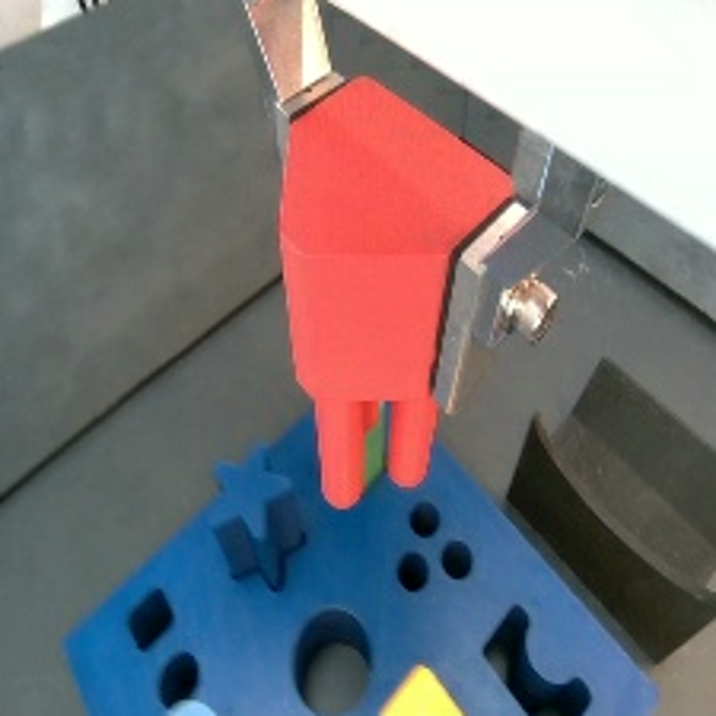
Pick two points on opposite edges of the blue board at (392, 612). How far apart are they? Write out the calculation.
Real span ≈ 27.6 cm
Edges: (97, 612), (590, 612)
Span in the image = 590 - 97 = 493 px
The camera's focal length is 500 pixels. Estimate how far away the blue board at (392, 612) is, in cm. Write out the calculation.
Depth = focal length · real span / span in the image = 500 · 27.6 / 493 = 28.0 cm
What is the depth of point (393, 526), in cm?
29.9
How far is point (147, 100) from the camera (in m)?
0.404
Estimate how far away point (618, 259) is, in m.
0.465
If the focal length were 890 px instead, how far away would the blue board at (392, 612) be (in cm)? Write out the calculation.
Depth = focal length · real span / span in the image = 890 · 27.6 / 493 = 49.8 cm
